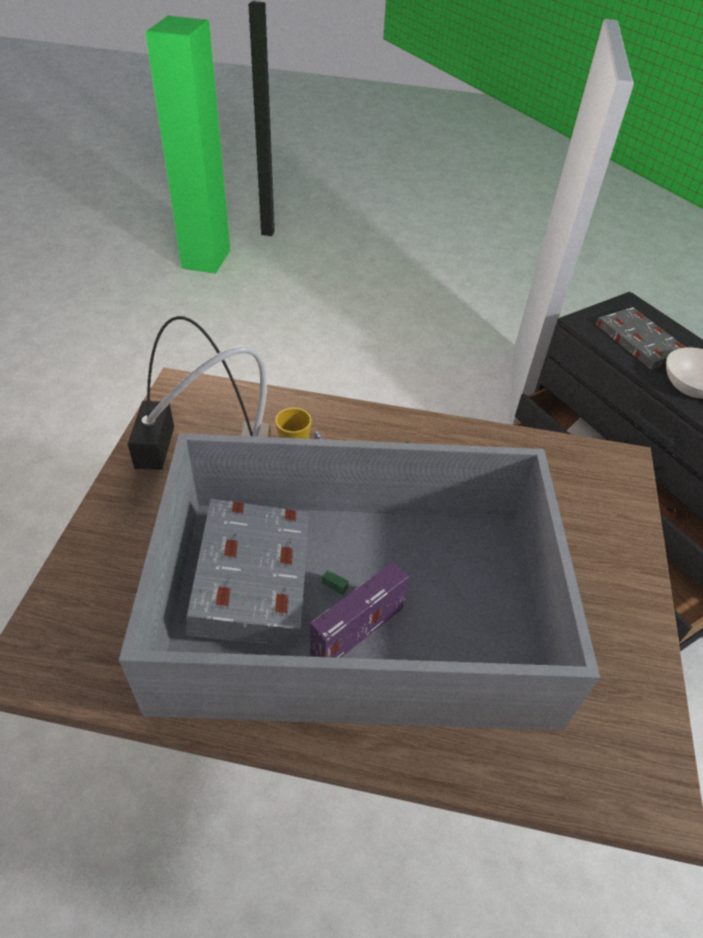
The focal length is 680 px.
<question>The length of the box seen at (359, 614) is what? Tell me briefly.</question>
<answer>close to 18.4cm</answer>
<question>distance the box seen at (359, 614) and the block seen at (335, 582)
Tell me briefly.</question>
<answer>Just about 12.8cm.</answer>
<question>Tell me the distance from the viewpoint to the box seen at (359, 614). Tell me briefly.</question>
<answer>About 98.7cm from the camera.</answer>
